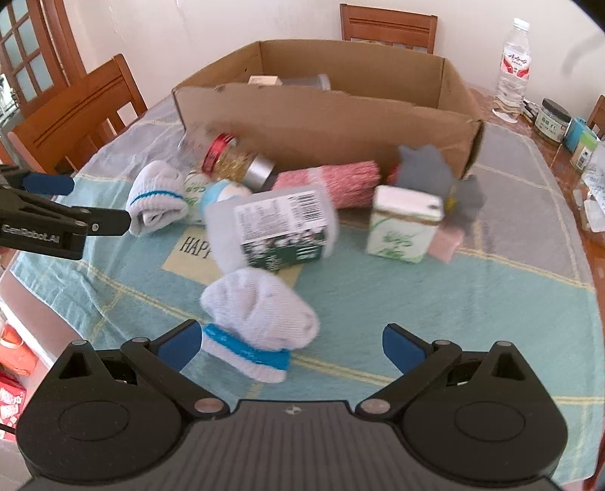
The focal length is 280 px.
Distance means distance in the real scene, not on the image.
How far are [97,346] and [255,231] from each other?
0.17 m

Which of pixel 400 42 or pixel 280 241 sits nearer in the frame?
pixel 280 241

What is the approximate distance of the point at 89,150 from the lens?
0.55 meters

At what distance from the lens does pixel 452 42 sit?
28.58 inches

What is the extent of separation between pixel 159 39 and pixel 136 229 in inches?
59.07

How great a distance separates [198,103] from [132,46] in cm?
159.2

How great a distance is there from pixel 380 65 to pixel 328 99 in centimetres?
21.8

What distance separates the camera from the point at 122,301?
0.703 ft

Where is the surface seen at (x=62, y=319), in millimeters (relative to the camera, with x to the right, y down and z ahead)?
(-228, 60, 205)

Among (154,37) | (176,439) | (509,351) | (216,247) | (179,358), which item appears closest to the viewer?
(176,439)

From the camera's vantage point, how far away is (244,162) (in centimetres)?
24.2

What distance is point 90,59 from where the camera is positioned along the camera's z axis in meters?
1.13

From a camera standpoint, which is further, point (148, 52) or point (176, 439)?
point (148, 52)

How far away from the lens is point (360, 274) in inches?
8.44

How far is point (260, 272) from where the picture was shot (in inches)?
6.91

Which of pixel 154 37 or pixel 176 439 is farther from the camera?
pixel 154 37

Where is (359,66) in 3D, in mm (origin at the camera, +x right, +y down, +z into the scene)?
(96, -277, 329)

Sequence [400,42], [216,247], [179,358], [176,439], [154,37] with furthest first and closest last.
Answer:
[154,37]
[400,42]
[216,247]
[179,358]
[176,439]

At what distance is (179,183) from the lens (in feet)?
0.77

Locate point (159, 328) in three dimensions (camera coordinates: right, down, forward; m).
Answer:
(-0.105, 0.054, 0.199)

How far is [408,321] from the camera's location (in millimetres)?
188

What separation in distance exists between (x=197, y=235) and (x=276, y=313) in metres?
0.13

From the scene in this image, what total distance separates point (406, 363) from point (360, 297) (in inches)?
3.96
